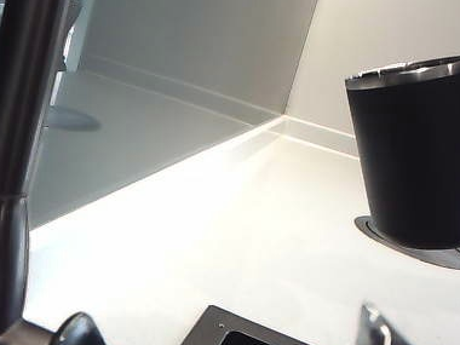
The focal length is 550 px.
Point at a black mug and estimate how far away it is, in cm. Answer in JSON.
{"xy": [421, 115], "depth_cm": 34.0}
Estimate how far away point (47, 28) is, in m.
0.202
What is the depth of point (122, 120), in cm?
53.2
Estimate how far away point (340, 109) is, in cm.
135.7
